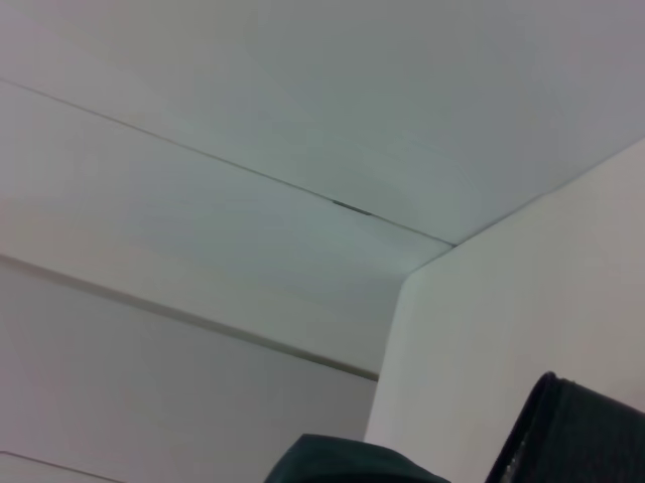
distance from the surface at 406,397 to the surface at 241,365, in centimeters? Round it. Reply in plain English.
The straight-line distance between the surface at 406,397 and the surface at 241,365 is 81 centimetres.
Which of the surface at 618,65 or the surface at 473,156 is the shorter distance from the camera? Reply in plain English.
Of the surface at 473,156 and the surface at 618,65, the one nearer the lens is the surface at 618,65.
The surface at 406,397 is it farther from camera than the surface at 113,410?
Nope
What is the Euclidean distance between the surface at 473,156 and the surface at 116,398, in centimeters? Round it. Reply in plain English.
The distance from the surface at 473,156 to the surface at 116,398 is 110 centimetres.
